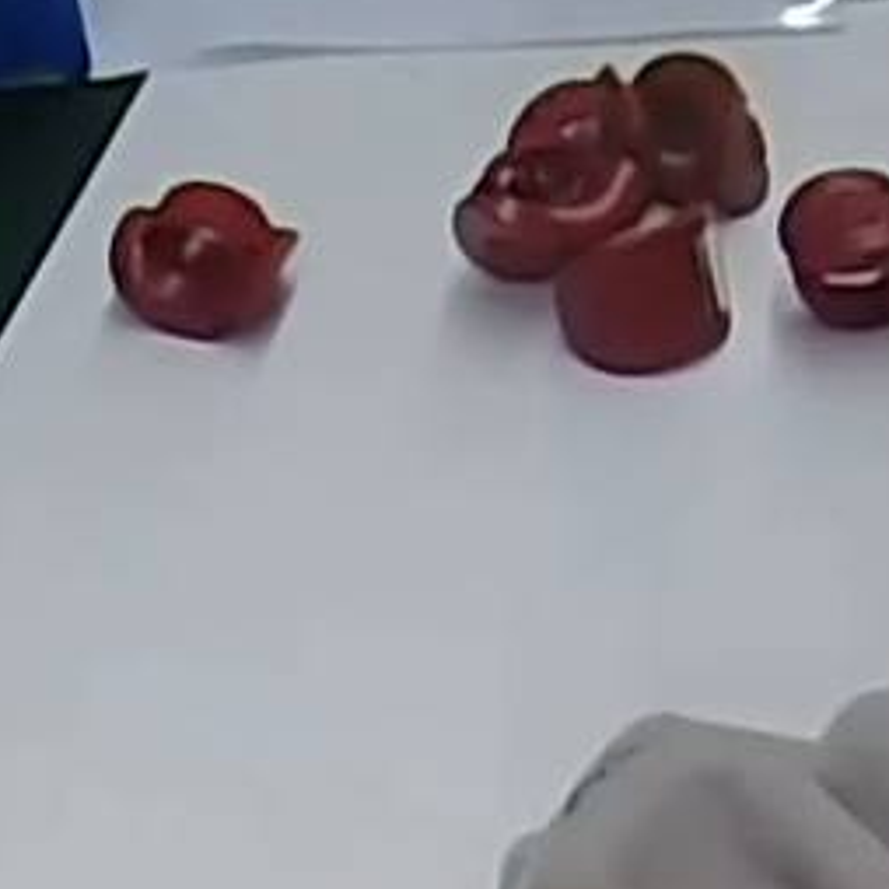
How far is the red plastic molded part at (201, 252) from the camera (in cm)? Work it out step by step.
Edge pixels: (107, 262), (291, 262)
Actual span: about 4.3 cm
Span in pixels = 291 - 107 = 184 px
Focal length: about 2160 px
Distance = focal length * actual span / span in pixels = 2160 * 4.3 / 184 = 50.5 cm
